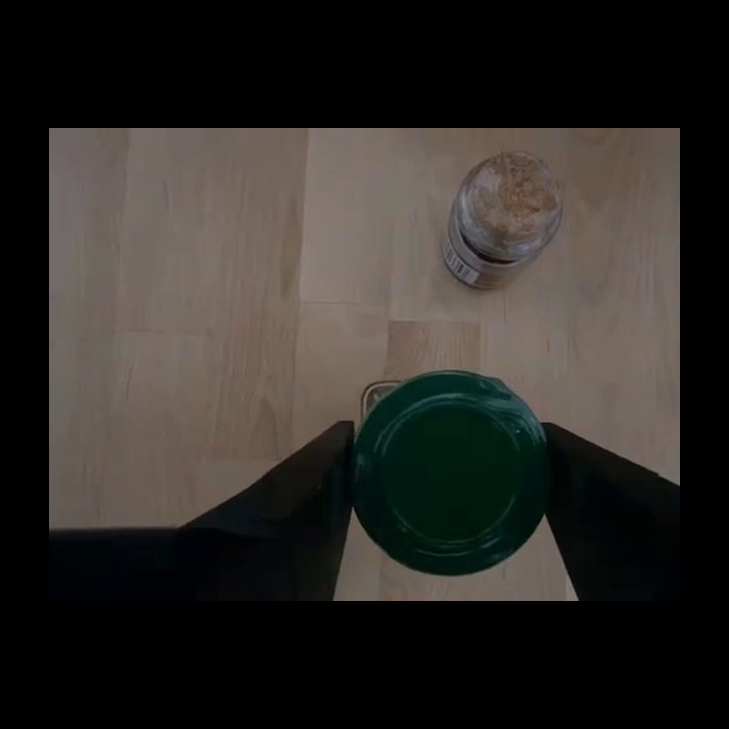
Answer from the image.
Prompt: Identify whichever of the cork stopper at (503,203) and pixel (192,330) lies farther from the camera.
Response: pixel (192,330)

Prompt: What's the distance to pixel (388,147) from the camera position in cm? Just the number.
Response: 22

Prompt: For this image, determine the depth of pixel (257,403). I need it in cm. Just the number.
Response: 21

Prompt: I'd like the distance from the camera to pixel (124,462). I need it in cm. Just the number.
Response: 21

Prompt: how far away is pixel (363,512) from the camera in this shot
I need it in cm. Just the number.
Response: 9

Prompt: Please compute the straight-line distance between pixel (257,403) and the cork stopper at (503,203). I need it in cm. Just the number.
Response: 14

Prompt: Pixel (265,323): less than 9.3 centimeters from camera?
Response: Nope.

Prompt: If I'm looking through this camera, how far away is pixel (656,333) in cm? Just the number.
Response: 20

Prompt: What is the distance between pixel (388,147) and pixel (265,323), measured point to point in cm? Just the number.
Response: 11

